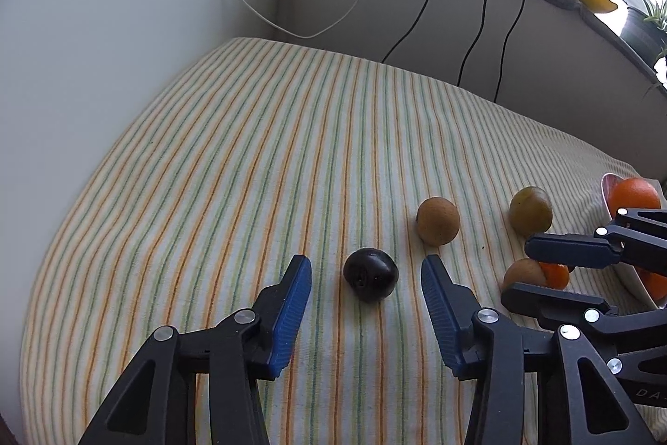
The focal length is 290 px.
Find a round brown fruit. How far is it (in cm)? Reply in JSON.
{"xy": [437, 221], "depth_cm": 14.7}
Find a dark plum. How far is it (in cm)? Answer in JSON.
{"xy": [371, 273], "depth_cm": 11.7}
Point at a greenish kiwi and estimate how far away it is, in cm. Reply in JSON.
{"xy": [530, 210], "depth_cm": 16.6}
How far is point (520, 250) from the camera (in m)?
0.169
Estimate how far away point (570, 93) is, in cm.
43.9
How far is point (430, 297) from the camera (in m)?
0.099
